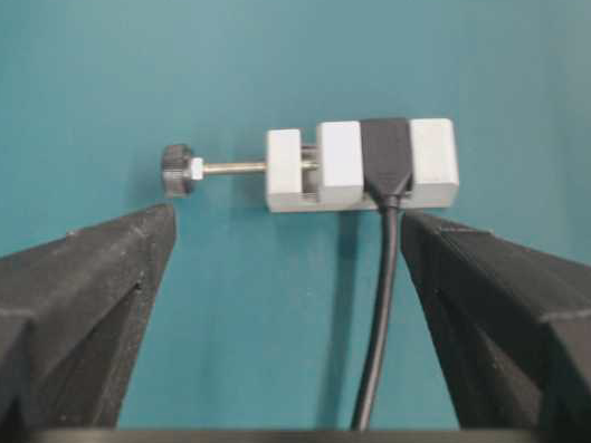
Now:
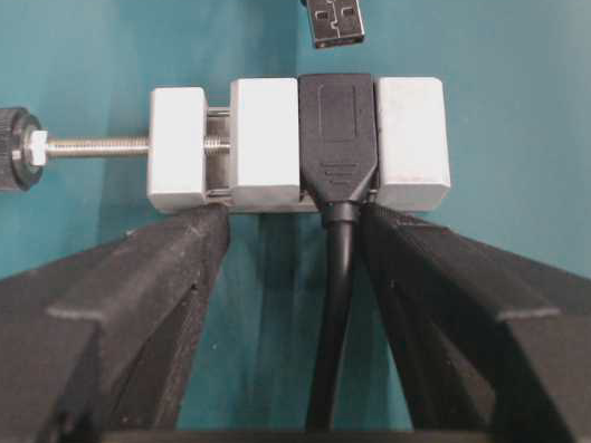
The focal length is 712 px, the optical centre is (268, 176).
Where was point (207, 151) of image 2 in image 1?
[302, 168]
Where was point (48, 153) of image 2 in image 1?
[204, 172]
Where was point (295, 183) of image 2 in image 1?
[360, 184]
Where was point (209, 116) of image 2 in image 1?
[303, 148]
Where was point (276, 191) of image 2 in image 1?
[348, 190]
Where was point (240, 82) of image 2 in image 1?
[323, 124]
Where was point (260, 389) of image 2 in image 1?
[339, 323]
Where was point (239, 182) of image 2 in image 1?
[325, 184]
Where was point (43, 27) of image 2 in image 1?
[190, 96]
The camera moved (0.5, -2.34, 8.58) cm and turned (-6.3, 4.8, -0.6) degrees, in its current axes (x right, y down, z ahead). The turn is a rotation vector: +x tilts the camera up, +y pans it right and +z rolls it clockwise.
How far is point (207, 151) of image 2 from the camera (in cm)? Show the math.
Same point in image 1: (302, 168)
Lens distortion: small
Corrected for the turn = (302, 168) rotated by (6.3, -4.8, 0.6) degrees = (243, 89)
Shift in y = 89 - 151 = -62 px
Pixels from centre = 89 - 176 = -87 px
Depth = (focal length × move down - pixels from centre × move ahead) / shift = (712 × (-2.34) - (-87) × 8.58) / (-62) = (-1666.08 - (-746.46)) / (-62) = -919.62 / (-62) = 14.8 cm
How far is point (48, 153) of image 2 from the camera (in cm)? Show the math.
Same point in image 1: (204, 172)
Lens distortion: small
Corrected for the turn = (204, 172) rotated by (6.3, -4.8, 0.6) degrees = (143, 92)
Shift in x = 143 - 48 = 95 px
Pixels from centre = 143 - 268 = -125 px
Depth = (focal length × move right - pixels from centre × move ahead) / shift = (712 × 0.5 - (-125) × 8.58) / 95 = (356 - (-1072.5)) / 95 = 1428.5 / 95 = 15.0 cm
